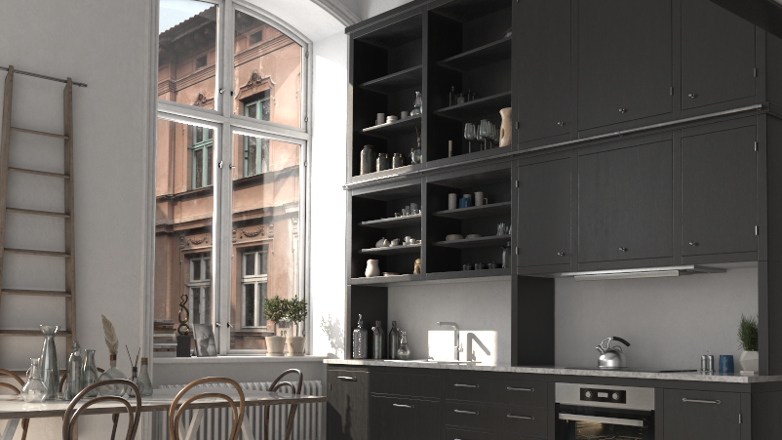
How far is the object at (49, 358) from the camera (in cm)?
459.0
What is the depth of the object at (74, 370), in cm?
456.5
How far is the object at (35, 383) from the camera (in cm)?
429.4
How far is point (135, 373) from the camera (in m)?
4.72
